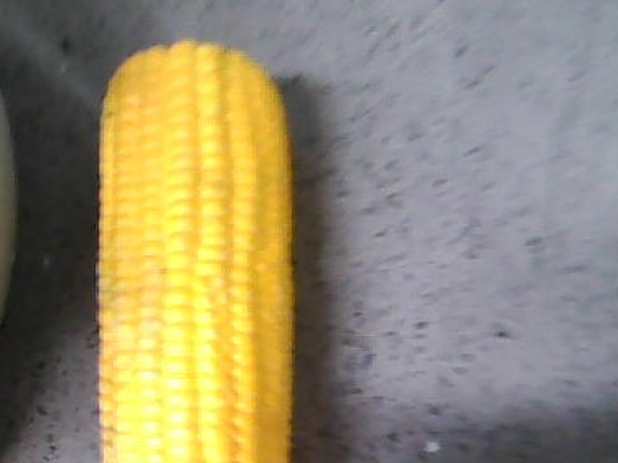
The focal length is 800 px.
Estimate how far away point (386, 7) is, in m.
0.243
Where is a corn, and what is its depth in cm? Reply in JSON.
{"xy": [195, 269], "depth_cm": 18.8}
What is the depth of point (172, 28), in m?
0.261
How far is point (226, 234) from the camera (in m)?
0.191
